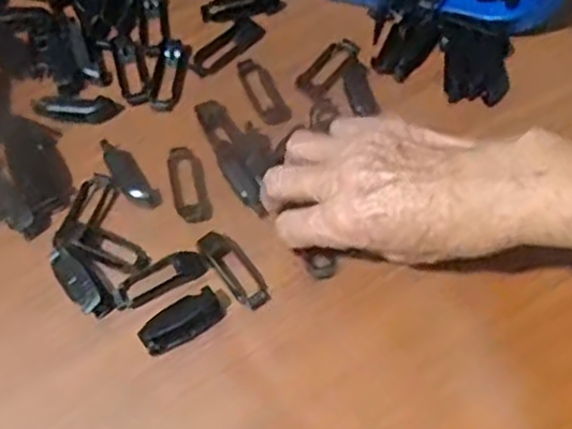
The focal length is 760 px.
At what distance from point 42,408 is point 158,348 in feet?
0.235

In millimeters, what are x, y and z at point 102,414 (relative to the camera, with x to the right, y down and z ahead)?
(-100, 109, 412)

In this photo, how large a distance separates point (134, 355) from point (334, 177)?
15.2 centimetres

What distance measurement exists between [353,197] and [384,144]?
0.114 feet

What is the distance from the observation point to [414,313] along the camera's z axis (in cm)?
43.1

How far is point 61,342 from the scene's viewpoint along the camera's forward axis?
43.7 cm

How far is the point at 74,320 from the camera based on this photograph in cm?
44.2

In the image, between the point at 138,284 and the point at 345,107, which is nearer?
the point at 138,284

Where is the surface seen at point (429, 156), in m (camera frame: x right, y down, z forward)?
(0.072, -0.029, 0.379)

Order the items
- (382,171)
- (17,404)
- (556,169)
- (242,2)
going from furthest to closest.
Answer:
(242,2) → (17,404) → (382,171) → (556,169)

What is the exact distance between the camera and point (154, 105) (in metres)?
0.515

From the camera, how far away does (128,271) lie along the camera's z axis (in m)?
0.453

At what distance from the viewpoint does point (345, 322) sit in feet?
1.416

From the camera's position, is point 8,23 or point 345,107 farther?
point 8,23

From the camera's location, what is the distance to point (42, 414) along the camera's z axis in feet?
1.372

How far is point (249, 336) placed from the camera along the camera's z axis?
1.420 ft

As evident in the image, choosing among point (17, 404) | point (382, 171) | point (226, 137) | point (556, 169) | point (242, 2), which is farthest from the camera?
point (242, 2)

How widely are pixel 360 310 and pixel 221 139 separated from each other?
146 millimetres

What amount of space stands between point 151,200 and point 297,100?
0.403ft

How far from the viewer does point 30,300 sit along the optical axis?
1.483ft

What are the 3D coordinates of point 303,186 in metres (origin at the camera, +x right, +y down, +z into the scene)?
(0.009, -0.015, 0.406)

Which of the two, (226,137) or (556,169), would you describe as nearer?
(556,169)

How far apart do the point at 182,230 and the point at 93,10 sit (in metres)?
0.199
